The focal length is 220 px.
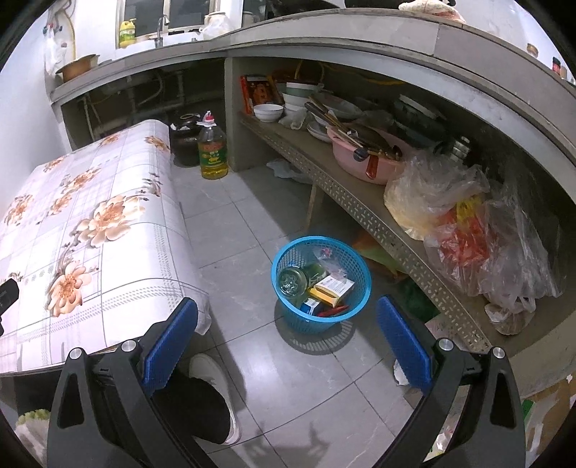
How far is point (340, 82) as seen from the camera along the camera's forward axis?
0.87 meters

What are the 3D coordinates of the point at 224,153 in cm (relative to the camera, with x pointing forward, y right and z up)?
(111.1, -33.1, 46.0)

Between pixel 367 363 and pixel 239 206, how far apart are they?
33.11 inches

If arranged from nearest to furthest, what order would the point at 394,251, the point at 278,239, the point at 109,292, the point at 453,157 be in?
the point at 109,292 → the point at 394,251 → the point at 453,157 → the point at 278,239

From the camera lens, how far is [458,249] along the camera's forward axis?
302 mm

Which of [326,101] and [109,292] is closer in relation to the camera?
[109,292]

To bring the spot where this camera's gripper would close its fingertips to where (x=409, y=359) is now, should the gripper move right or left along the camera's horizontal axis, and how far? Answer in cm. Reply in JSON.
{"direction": "right", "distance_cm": 4.8}

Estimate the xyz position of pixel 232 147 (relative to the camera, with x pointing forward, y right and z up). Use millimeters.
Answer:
(1100, -285, 489)

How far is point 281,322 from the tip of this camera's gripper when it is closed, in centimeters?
57.7

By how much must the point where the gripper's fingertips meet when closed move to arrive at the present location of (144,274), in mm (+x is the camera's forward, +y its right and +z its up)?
(70, -151, -3)

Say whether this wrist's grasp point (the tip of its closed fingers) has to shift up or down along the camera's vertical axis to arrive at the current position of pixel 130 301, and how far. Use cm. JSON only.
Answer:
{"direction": "down", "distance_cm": 2.6}

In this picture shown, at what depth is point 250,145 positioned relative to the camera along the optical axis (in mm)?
1138

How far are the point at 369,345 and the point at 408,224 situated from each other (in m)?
0.42

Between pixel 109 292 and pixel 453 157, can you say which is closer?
pixel 109 292

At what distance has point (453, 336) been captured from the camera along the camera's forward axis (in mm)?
387

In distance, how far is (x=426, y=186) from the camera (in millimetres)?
389

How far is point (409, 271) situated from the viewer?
1.390 ft

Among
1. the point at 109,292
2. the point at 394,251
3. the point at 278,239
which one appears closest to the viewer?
the point at 109,292

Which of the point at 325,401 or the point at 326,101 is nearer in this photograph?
the point at 325,401

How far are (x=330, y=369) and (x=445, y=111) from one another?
0.90 m

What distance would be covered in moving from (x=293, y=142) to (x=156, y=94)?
1.11 m

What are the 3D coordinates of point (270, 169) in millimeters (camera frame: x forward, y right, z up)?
(1258, -85, 402)

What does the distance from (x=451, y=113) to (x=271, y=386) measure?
1.01 meters

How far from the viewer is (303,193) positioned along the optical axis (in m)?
1.11

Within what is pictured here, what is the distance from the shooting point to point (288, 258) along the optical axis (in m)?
0.60

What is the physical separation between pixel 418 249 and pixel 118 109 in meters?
1.85

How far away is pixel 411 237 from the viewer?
1.395ft
